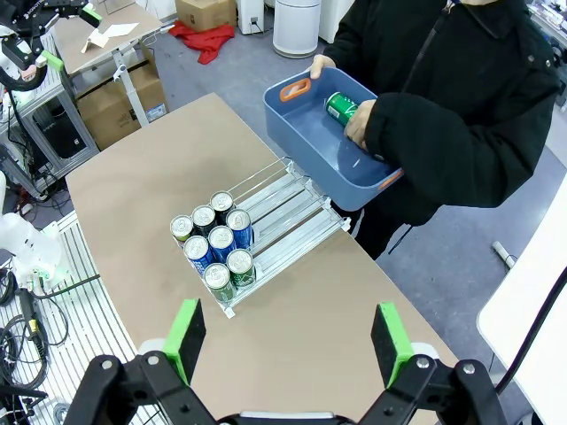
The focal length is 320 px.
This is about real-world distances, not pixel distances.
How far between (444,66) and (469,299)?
159.3 centimetres

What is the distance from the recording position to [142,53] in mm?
1974

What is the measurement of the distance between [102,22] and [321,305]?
2.010m

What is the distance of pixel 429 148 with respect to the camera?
0.528 m

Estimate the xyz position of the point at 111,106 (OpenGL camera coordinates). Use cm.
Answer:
(-108.4, 73.0, -173.6)

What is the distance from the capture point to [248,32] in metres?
2.626

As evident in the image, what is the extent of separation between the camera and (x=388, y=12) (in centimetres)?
55.4

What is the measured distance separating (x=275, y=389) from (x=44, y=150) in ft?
6.164

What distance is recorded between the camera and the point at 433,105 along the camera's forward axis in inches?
20.45

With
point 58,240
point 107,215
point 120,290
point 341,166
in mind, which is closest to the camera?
point 341,166

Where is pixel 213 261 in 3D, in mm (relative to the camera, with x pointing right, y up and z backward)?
(-148, -86, -674)

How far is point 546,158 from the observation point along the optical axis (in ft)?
7.209

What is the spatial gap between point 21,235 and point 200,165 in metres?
0.582

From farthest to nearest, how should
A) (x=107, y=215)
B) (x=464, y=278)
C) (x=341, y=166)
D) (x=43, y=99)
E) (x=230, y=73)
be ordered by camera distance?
(x=230, y=73), (x=464, y=278), (x=43, y=99), (x=107, y=215), (x=341, y=166)

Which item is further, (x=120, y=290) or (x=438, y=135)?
(x=120, y=290)

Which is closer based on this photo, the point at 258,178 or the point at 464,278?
the point at 258,178

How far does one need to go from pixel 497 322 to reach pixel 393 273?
1035 millimetres

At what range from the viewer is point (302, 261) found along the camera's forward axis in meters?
0.768

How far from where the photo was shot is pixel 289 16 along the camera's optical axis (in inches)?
84.08

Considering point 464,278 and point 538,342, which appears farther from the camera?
point 464,278

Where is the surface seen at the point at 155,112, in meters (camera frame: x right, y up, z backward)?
(-0.872, 0.751, -1.999)

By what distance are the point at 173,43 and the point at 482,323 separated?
3218mm

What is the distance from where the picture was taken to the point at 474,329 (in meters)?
1.568
